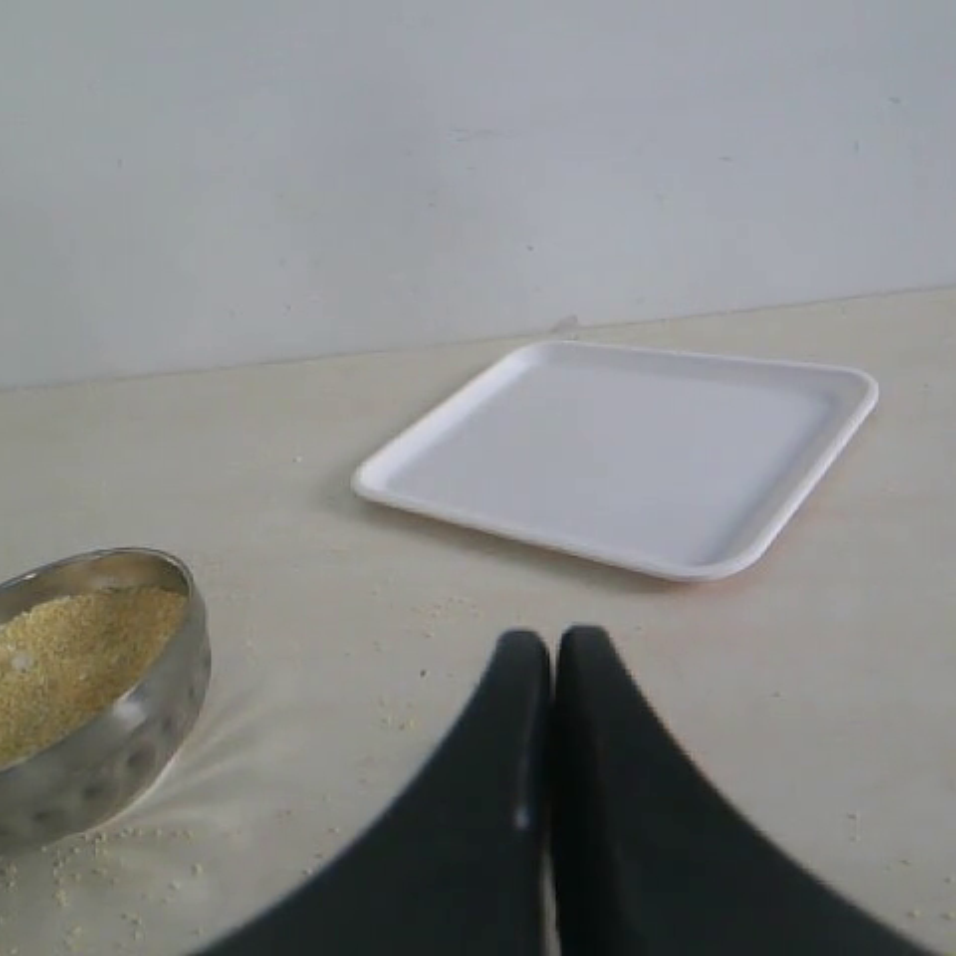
**Test item: indicate whether the tray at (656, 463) is located left or right of the gripper.**
Hmm, right.

**Test item: indicate whether the steel bowl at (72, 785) is located left or right of the gripper.**
Hmm, left.

**How far vertically does the steel bowl sit from the gripper's forward line, in the gripper's own frame? A rough figure will do.**
17 cm down in the tool frame.

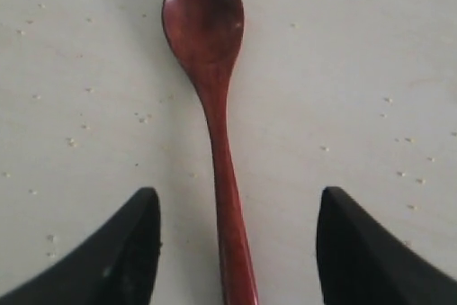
**Test item: indicate whether the spoon is located left or right of the gripper.**
Hmm, left.

**How far vertically does the spoon sit from the gripper's forward line, in the gripper's own frame? A rough figure will do.**
4 cm up in the tool frame.

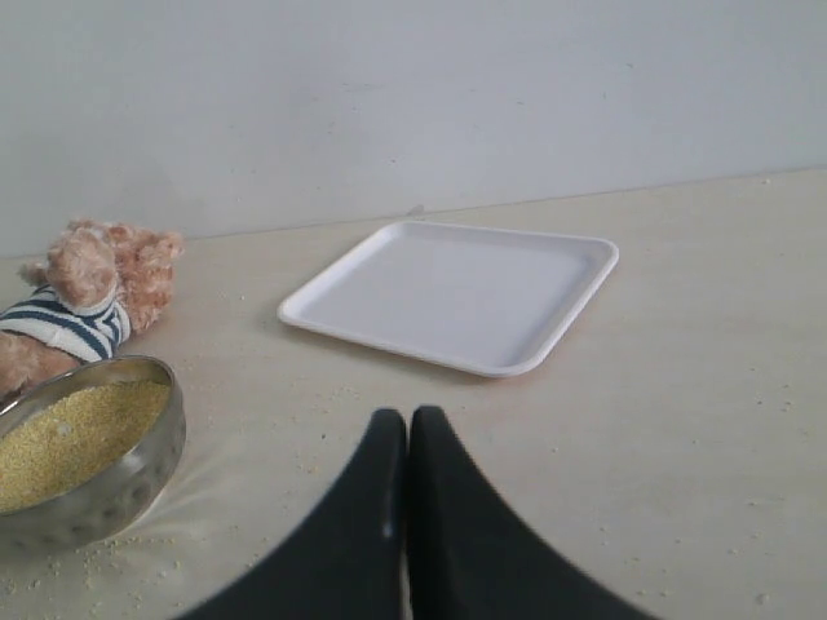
**Test item: indicate whether the tray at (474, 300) is located left or right of the gripper.**
Hmm, right.

**How far vertically does the bowl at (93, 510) sit from the gripper's forward line, in the gripper's own frame? A rough figure will do.**
17 cm down in the tool frame.

